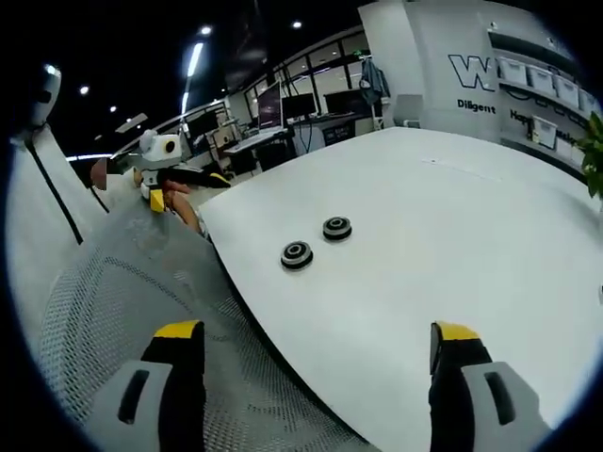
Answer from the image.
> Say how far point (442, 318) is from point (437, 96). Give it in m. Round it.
2.49 m
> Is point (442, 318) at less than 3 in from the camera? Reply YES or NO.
NO
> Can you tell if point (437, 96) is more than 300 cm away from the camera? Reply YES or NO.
NO
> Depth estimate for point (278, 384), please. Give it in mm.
152 mm
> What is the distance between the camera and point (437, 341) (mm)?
74 mm
